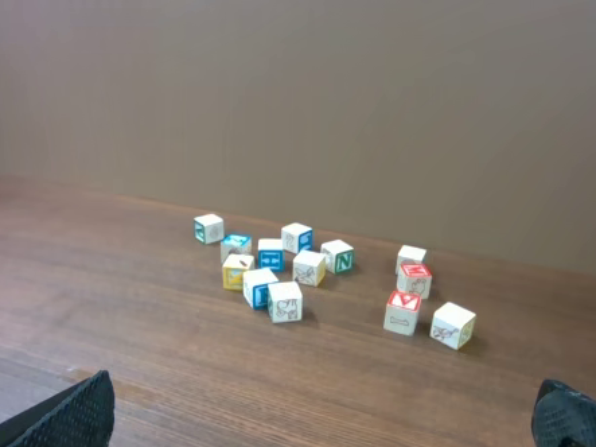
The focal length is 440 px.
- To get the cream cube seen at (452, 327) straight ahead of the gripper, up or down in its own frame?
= down
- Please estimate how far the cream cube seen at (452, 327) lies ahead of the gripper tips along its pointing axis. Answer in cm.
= 27.2
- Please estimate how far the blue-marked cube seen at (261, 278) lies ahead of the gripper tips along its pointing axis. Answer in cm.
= 33.4
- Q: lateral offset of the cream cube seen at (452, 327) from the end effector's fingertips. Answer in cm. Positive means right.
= +12.0
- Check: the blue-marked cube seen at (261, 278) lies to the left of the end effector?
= yes
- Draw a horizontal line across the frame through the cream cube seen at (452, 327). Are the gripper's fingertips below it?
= yes
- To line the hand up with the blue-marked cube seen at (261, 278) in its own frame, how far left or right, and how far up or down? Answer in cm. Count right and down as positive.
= [-6.9, +15.7]
